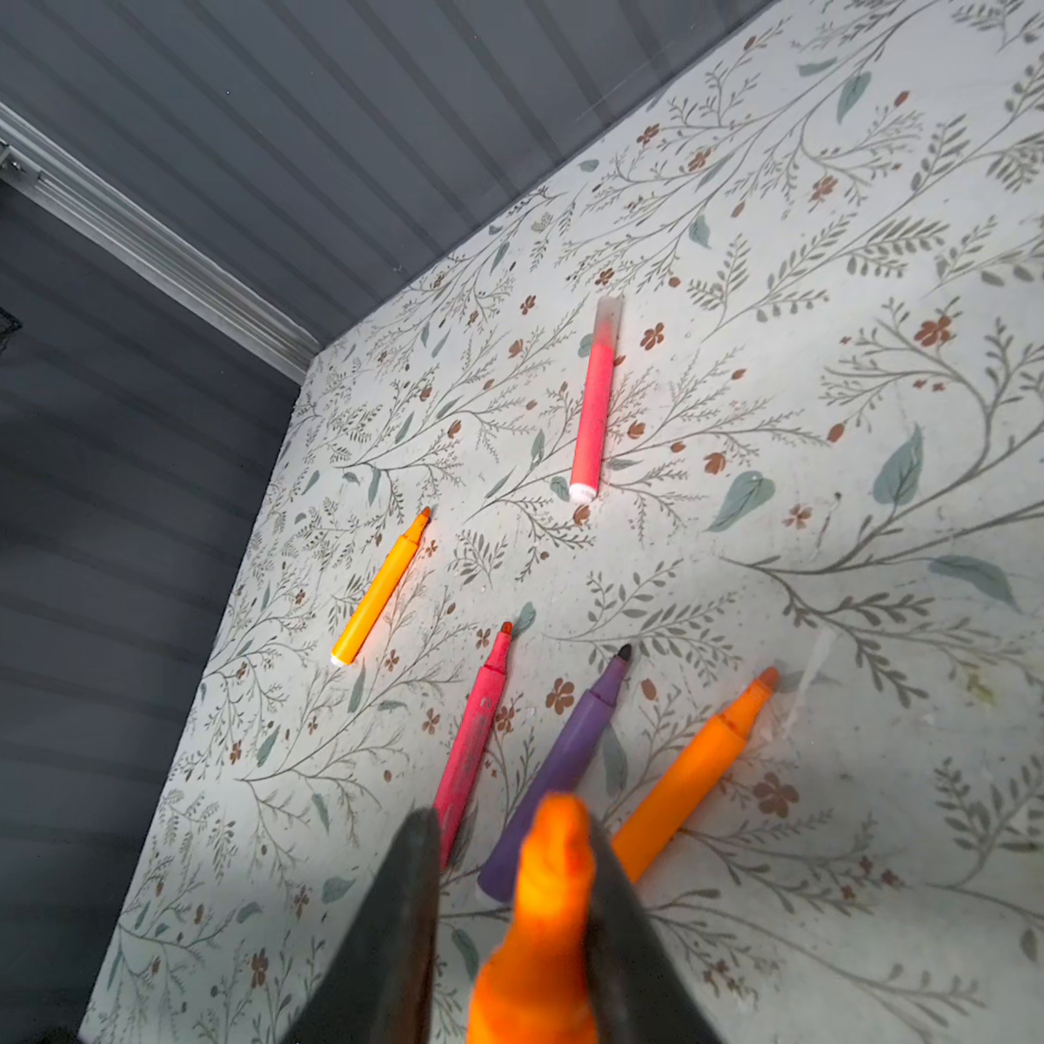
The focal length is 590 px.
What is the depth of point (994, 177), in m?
0.244
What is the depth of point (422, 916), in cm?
7.1
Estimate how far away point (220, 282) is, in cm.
73.7
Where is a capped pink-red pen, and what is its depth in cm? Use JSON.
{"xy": [592, 407], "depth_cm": 33.8}
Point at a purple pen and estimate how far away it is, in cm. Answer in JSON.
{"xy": [564, 751], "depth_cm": 25.7}
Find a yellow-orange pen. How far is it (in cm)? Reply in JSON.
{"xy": [377, 592], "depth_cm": 41.4}
